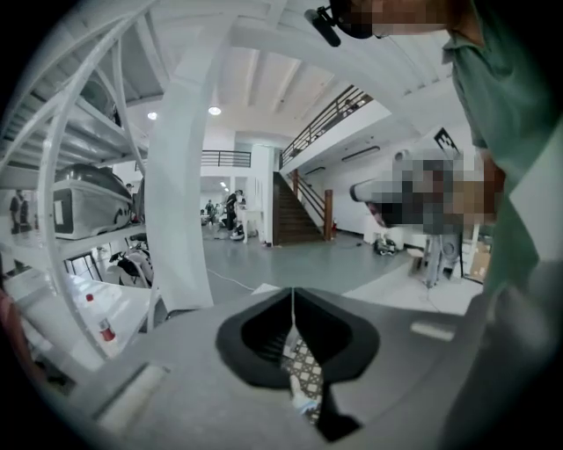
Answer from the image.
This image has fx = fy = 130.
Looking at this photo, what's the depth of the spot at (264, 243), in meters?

2.889 m.

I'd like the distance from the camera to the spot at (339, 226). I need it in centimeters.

451.6 cm.

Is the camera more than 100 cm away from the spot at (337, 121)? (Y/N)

Y.

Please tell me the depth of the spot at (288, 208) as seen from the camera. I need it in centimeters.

399.6 cm.

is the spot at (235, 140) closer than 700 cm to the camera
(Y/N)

Y.

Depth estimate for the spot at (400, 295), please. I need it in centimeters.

111.5 cm.

